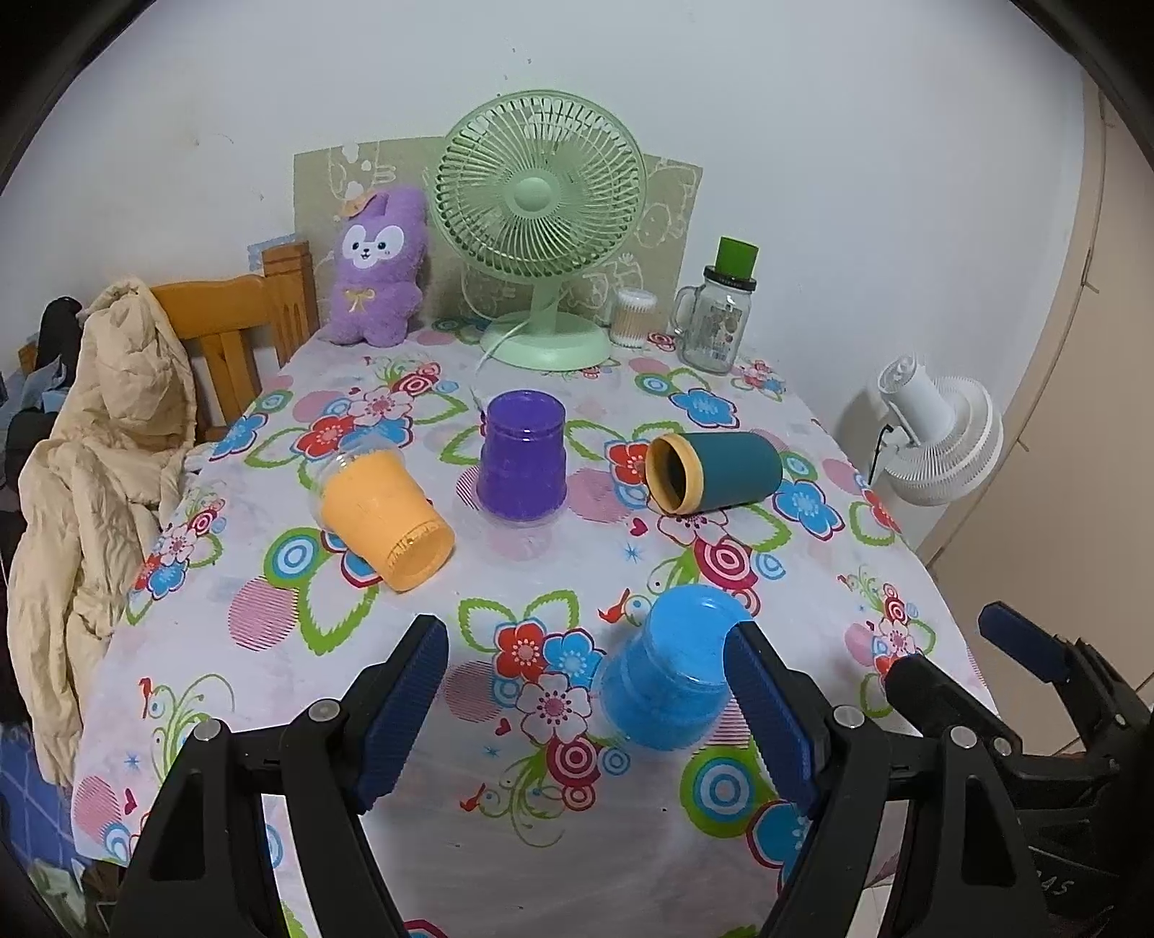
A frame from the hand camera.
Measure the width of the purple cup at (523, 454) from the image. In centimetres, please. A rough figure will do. 6 cm.
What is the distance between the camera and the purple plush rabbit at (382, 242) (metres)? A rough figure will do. 0.46 m.
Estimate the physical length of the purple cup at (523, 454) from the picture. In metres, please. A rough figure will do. 0.09 m.
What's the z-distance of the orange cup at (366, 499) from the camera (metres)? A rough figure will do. 0.24 m.
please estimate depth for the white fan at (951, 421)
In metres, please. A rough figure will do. 0.59 m.
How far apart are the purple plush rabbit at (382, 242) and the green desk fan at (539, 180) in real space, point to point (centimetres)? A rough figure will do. 26 cm.
